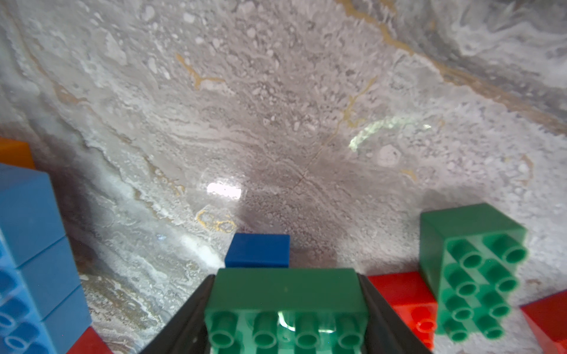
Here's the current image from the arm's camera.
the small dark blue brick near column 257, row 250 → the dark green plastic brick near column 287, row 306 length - 3 centimeters
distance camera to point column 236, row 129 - 9 centimeters
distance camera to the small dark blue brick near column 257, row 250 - 10 centimeters
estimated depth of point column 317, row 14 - 7 centimeters
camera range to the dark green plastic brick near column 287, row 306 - 8 centimeters
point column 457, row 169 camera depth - 9 centimeters
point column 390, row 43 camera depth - 8 centimeters
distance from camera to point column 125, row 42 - 8 centimeters
